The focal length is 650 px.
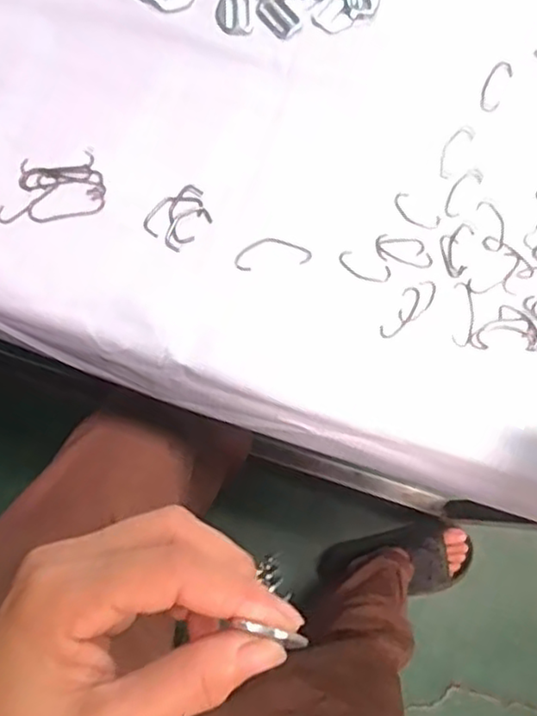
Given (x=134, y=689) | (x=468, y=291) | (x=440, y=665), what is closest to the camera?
(x=134, y=689)

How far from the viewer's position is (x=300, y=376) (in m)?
0.378

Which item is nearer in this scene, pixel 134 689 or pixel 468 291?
pixel 134 689

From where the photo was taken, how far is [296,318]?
0.380 metres

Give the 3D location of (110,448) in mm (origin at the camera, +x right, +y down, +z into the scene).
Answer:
(-121, 69, 505)

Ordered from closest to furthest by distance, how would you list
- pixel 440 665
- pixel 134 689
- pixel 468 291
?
pixel 134 689, pixel 468 291, pixel 440 665

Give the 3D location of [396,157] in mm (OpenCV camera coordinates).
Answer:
(81, -126, 406)

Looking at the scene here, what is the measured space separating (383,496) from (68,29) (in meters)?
0.799

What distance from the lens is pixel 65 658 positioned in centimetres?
19.5

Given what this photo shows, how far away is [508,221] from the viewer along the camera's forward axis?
0.395 m

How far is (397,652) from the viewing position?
2.498 feet

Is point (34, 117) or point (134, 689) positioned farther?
point (34, 117)

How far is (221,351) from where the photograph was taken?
0.376 m

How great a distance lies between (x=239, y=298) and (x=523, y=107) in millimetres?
224

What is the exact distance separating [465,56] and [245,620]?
1.244 ft

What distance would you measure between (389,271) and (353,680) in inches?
16.17

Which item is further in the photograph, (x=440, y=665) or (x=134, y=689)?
(x=440, y=665)

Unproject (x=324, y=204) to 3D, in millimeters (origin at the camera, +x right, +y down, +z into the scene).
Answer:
(35, -95, 399)

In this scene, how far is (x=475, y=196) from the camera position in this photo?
15.70 inches

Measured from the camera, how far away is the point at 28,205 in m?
0.397

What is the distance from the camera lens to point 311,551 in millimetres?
1079

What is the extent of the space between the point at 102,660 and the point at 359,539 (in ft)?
2.985

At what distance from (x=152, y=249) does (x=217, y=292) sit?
48 millimetres
